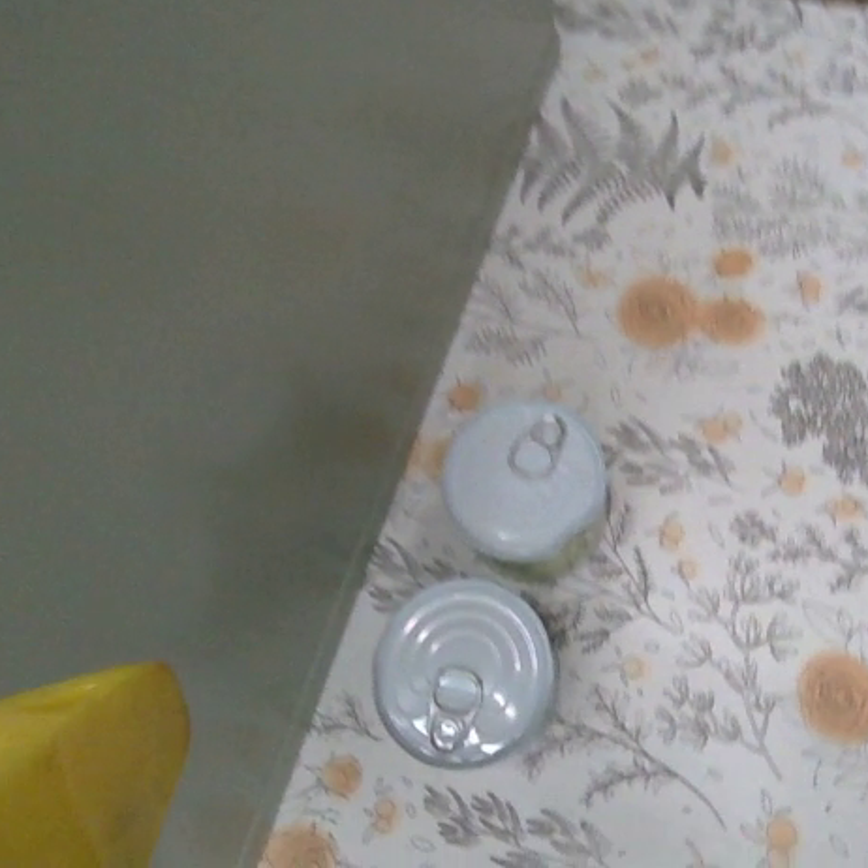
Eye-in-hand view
Q: Should the end effector go left or right so it's aligned with the can @ (463, 662)?
A: right
B: left
A: B
Q: What advance is still needed to bring the fingertips level with the can @ (463, 662)?
A: 16 cm
B: 7 cm
A: A
